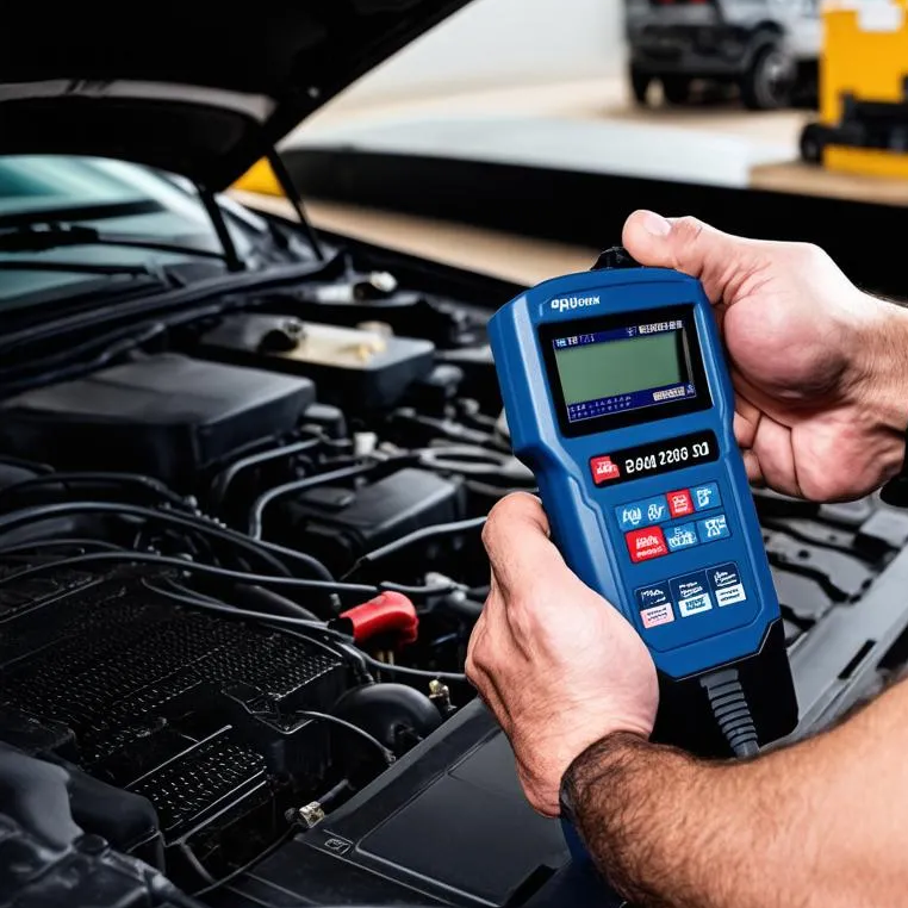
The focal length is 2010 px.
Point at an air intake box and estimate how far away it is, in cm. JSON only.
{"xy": [325, 359], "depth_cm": 191.3}
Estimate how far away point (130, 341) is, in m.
1.893
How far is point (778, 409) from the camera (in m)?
1.499
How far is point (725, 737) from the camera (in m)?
1.290
